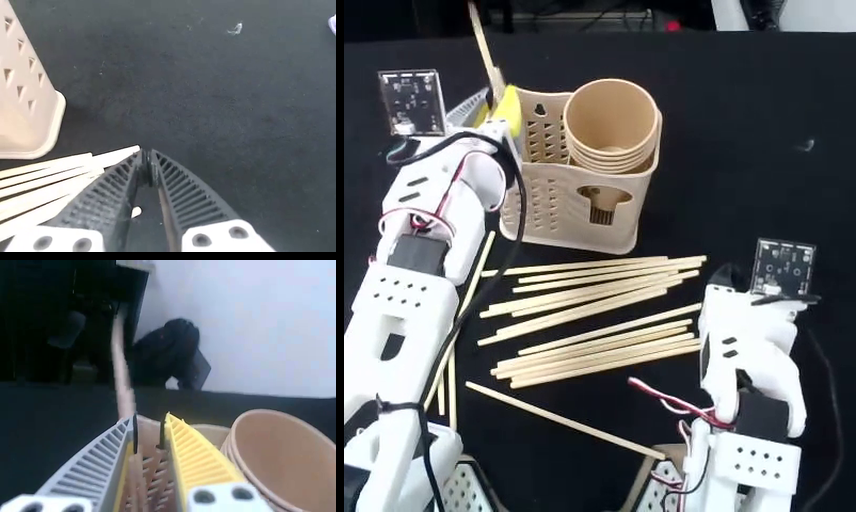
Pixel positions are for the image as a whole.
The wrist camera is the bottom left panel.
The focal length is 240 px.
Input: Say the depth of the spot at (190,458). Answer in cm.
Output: 9.4 centimetres
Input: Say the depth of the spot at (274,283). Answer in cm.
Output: 56.7 centimetres
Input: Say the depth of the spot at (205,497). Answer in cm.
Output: 7.4 centimetres
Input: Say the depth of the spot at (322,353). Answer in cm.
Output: 50.8 centimetres
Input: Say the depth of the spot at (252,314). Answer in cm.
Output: 63.2 centimetres
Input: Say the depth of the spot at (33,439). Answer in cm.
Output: 31.2 centimetres
